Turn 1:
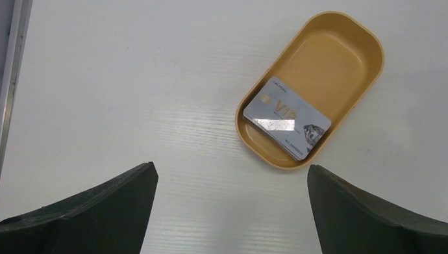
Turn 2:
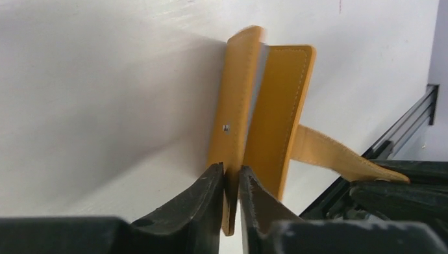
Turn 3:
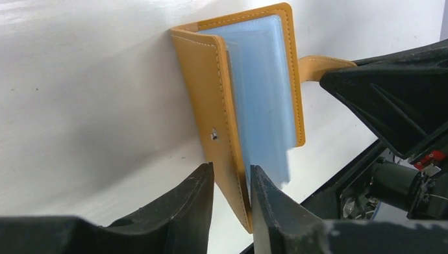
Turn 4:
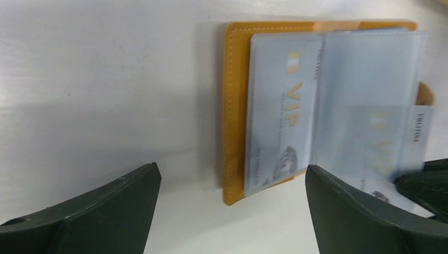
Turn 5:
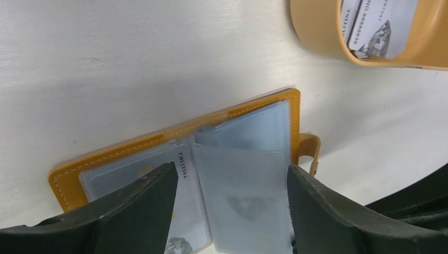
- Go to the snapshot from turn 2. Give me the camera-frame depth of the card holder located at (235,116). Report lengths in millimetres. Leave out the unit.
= 148
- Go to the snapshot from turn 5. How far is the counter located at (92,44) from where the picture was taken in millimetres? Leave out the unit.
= 130
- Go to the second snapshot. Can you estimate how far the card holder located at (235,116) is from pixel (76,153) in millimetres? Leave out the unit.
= 88
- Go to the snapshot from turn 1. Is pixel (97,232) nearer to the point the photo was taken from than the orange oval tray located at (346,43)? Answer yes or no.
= Yes.
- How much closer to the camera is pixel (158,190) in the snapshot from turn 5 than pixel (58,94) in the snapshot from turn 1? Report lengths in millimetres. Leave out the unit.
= 253
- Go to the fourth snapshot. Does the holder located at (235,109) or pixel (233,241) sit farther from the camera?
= pixel (233,241)
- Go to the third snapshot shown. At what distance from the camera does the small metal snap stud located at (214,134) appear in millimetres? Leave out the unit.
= 164
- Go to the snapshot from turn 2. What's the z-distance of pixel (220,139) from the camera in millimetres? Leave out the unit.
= 175
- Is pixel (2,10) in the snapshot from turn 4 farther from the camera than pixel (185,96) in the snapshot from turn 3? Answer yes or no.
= No.
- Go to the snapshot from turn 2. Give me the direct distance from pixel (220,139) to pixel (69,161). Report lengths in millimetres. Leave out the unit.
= 84
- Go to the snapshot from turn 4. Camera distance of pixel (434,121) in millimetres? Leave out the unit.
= 268
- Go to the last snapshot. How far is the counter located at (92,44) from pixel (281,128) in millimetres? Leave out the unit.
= 125
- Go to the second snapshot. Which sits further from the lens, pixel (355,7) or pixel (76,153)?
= pixel (355,7)
